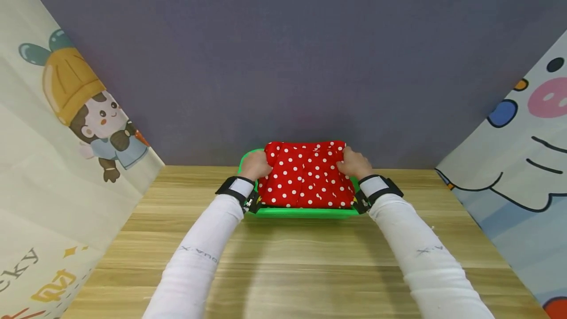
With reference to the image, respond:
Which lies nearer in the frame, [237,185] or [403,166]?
[237,185]

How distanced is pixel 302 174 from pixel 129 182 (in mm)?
504

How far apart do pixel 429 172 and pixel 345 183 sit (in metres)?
0.416

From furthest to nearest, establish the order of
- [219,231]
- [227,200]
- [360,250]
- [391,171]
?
[391,171] → [360,250] → [227,200] → [219,231]

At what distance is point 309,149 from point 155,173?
0.548 meters

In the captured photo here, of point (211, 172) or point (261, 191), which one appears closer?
point (261, 191)

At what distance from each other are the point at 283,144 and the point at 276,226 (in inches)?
10.01

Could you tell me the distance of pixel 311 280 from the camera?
470mm

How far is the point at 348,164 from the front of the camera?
47.4 cm

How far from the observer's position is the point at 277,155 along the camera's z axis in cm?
57.4

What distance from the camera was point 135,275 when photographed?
470 mm

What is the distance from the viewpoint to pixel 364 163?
46.1 cm

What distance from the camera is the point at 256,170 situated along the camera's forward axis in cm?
44.1

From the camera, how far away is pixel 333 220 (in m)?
0.584

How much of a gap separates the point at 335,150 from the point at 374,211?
0.235 metres

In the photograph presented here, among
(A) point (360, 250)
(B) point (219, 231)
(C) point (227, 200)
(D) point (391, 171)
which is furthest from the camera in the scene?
(D) point (391, 171)

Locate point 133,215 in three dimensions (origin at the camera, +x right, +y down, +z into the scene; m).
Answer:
(-0.431, 0.182, 0.602)

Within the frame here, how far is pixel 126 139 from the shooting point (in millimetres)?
588

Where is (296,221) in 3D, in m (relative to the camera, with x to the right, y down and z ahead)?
(0.043, 0.193, 0.579)

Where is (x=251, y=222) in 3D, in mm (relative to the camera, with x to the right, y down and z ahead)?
(-82, 196, 580)

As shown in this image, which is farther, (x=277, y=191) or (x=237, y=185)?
(x=277, y=191)

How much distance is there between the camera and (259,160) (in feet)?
1.569

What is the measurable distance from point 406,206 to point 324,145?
11.87 inches
